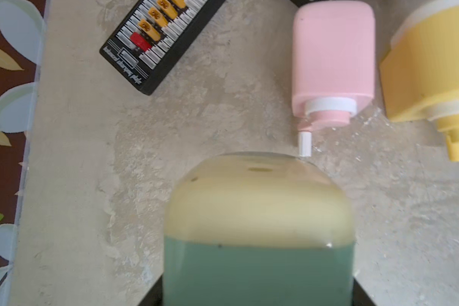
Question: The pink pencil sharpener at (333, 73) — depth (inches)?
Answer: Around 6.4 in.

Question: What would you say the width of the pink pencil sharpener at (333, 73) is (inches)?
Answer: Roughly 2.1 in.

